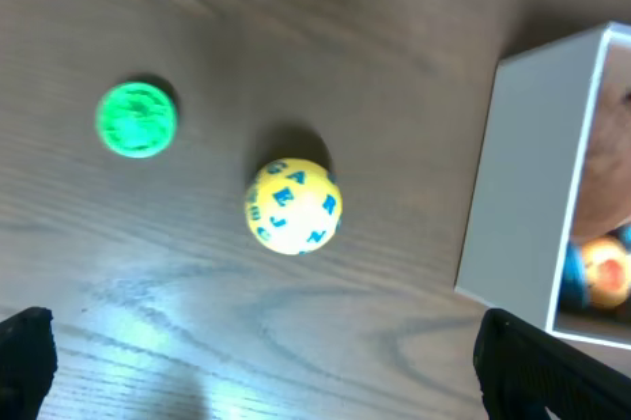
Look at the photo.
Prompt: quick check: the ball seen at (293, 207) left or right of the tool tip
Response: Right.

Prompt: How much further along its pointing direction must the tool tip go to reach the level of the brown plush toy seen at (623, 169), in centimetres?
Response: 18.2 cm.

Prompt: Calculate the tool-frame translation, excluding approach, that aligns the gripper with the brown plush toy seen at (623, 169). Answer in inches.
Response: Right: 9.1 in, down: 1.8 in.

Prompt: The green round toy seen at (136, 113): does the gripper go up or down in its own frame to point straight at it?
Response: Down.

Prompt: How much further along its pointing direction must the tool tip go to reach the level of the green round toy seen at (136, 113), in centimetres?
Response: 22.3 cm.

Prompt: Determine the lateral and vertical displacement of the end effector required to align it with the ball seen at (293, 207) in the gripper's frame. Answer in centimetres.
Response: Right: 2.2 cm, down: 6.7 cm.

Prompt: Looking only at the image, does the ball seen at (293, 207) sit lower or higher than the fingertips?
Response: Higher.

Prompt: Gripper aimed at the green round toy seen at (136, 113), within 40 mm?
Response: No.

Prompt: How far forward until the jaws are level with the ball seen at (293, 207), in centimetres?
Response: 17.0 cm.

